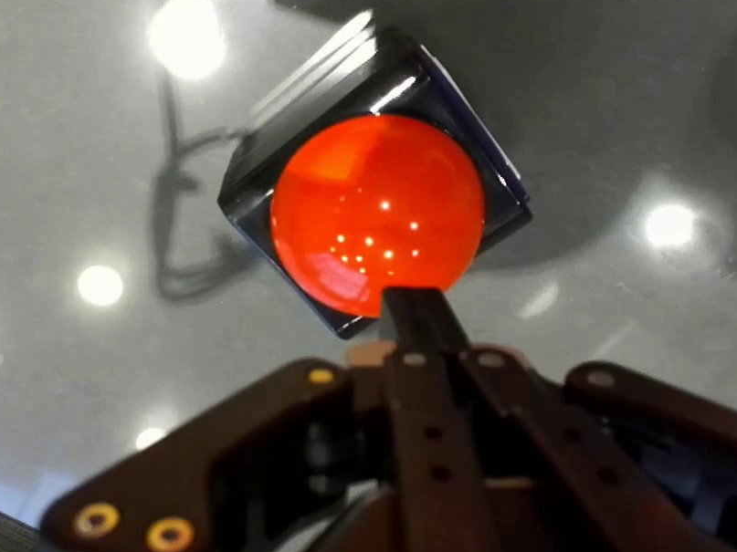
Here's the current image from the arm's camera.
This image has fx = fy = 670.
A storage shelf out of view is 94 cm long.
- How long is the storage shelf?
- The storage shelf is 94 cm long.
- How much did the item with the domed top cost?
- The photo doesn't show a price, so I can't tell what it cost.
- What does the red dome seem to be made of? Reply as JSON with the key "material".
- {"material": "plastic"}
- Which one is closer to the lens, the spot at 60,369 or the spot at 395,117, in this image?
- In the comparison between the spot at 60,369 and the spot at 395,117, the closer to the camera is the spot at 395,117.
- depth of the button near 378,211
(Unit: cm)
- In camera coordinates, the button near 378,211 has a depth of 26.7 centimeters.
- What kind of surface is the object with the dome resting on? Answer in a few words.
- A shiny grey surface
